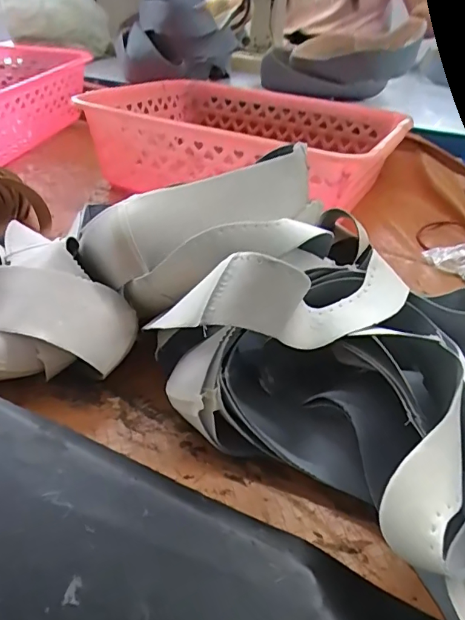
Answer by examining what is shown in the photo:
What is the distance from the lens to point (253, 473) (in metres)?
0.354

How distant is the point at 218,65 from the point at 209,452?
74.3 cm

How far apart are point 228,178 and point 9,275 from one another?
20.7 centimetres

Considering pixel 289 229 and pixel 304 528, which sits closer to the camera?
pixel 304 528

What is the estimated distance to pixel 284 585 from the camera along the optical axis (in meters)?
0.276

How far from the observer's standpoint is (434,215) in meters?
0.677

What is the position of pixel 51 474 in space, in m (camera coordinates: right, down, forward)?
(-0.123, 0.112, 0.330)

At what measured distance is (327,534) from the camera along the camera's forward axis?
1.050 feet

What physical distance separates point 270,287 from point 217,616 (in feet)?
0.615

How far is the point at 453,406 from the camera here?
27.6 centimetres

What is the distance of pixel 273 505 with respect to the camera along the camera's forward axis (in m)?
0.336

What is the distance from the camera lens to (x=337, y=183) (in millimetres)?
532

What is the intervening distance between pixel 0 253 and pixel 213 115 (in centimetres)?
46.7

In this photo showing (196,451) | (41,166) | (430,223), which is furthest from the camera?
(41,166)

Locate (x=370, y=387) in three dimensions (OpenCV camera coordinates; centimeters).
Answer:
(10.4, 5.9, 36.8)

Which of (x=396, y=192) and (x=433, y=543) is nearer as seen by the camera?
(x=433, y=543)

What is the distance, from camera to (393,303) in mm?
356

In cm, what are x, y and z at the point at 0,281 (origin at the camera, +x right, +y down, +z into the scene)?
(-20.2, -2.4, 42.2)

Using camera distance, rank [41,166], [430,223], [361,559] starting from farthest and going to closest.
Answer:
[41,166]
[430,223]
[361,559]

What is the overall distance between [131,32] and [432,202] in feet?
1.914

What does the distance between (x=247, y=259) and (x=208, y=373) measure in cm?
9.1

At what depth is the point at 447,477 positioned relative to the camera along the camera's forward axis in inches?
10.08
